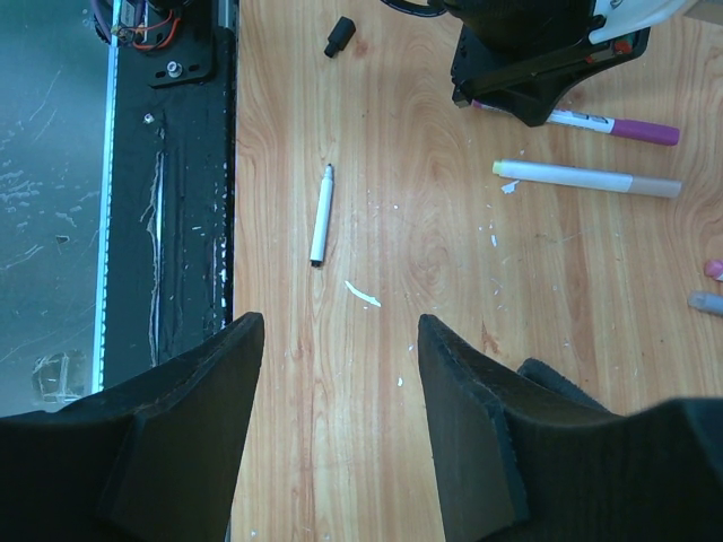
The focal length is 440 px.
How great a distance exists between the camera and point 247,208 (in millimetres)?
375

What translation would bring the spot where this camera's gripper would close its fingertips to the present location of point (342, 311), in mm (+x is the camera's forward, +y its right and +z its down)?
(195, -6, 14)

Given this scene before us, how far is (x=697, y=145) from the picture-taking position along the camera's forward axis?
303 mm

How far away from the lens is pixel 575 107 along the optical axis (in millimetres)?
325

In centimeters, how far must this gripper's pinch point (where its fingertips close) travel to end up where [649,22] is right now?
19.0

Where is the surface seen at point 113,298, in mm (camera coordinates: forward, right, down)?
(391, -219, 27)

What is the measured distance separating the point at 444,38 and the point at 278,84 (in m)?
0.146

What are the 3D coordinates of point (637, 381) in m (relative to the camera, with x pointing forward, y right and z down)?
(0.291, 0.187, 0.076)

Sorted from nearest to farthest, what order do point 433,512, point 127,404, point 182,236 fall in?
point 127,404 < point 433,512 < point 182,236

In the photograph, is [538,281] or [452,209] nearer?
[538,281]

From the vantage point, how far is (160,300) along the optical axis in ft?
1.248

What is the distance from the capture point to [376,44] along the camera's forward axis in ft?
1.212

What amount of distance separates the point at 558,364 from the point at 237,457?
9.94 inches

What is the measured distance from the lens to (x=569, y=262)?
1.021ft

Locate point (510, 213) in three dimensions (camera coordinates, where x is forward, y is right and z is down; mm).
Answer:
(325, 113, -40)

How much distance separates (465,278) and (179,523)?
27.3 centimetres

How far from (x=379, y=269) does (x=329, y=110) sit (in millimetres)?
143

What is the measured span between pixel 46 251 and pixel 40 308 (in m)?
0.055

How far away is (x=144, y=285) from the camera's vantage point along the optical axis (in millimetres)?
386

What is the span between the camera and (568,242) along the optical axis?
313mm

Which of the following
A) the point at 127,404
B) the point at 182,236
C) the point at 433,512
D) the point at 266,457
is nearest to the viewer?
the point at 127,404

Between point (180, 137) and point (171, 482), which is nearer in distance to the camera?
point (171, 482)

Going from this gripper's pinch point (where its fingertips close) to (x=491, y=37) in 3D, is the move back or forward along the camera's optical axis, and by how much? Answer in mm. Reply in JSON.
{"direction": "forward", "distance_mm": 78}

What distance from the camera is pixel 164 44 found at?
1.343ft

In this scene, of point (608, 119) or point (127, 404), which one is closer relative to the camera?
point (127, 404)

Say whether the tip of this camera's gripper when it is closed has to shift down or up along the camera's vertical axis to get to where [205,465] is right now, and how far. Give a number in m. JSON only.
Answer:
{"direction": "down", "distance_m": 0.023}

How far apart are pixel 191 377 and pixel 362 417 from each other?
258 millimetres
